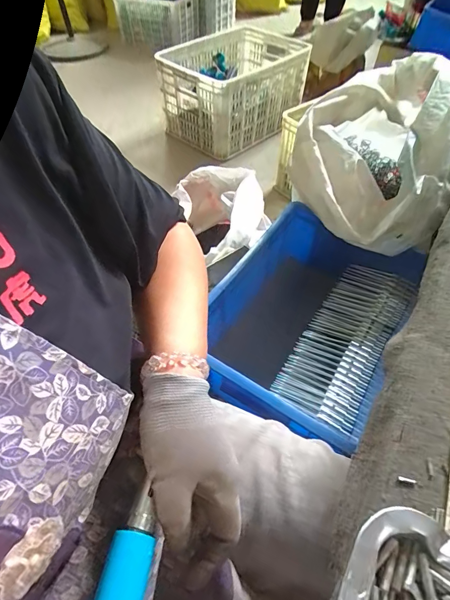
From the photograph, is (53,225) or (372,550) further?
(53,225)

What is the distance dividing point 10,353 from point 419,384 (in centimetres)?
30.6

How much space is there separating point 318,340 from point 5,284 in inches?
20.26

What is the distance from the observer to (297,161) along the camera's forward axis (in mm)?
616

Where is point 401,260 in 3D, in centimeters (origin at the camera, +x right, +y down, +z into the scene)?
(31.7, -7.0, 62.5)

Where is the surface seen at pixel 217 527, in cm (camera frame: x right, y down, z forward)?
(-0.5, 16.8, 25.6)

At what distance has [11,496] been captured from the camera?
0.608ft

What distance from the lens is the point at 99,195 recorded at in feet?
0.90

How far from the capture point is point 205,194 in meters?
1.09

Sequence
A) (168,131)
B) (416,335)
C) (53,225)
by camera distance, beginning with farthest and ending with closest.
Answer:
(168,131) → (416,335) → (53,225)

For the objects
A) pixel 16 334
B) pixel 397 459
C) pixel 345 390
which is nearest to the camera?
pixel 16 334

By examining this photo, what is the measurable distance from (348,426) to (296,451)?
0.16 metres

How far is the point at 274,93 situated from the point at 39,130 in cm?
139.1

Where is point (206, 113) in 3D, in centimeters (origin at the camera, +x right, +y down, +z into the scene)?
(-6.8, -70.4, 131.8)

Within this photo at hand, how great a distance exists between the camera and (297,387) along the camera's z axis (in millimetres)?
554

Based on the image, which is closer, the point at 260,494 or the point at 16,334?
the point at 16,334

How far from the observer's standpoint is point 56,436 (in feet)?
0.68

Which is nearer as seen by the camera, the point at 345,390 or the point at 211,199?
the point at 345,390

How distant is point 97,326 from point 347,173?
0.52 m

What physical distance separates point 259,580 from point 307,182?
0.57 m

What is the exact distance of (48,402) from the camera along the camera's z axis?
20.4 centimetres

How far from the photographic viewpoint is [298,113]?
3.373ft

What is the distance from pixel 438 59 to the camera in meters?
0.62
